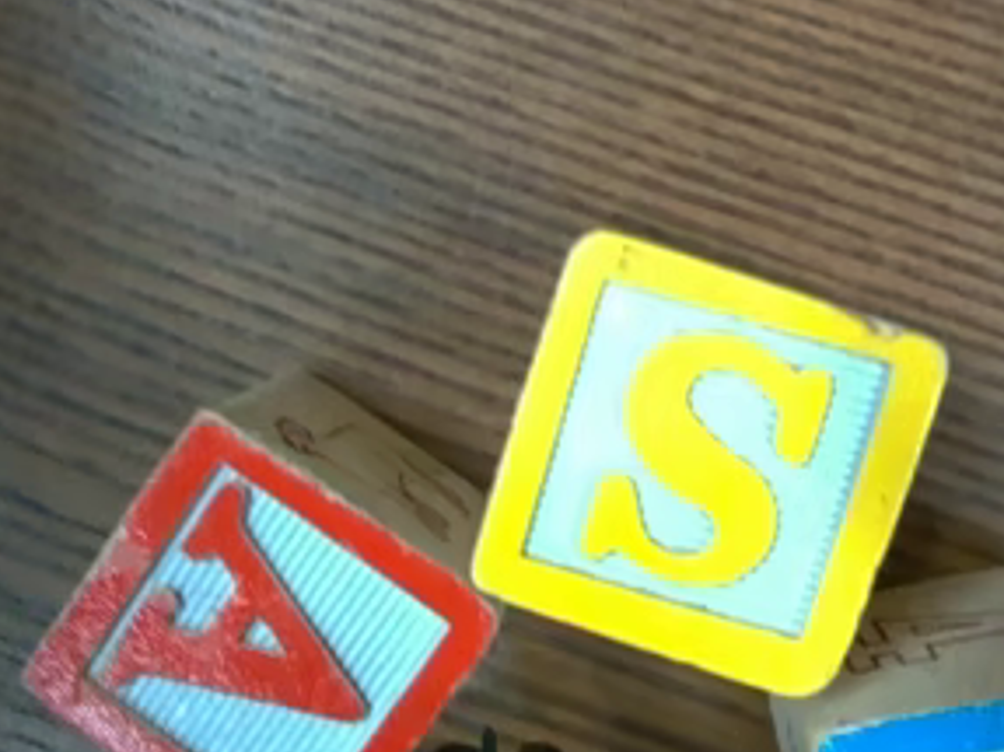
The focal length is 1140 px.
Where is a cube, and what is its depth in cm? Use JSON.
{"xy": [725, 403], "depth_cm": 8.5}
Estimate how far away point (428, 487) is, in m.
0.11
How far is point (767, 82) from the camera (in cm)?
11.1
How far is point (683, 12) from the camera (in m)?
0.11
